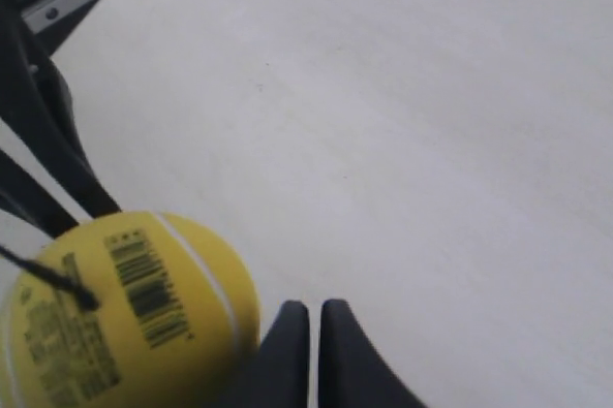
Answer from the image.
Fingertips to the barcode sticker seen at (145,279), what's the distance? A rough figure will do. 0.04 metres.
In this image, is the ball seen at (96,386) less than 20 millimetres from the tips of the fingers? No.
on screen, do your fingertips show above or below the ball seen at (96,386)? Above.
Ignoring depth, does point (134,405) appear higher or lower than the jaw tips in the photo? Lower.
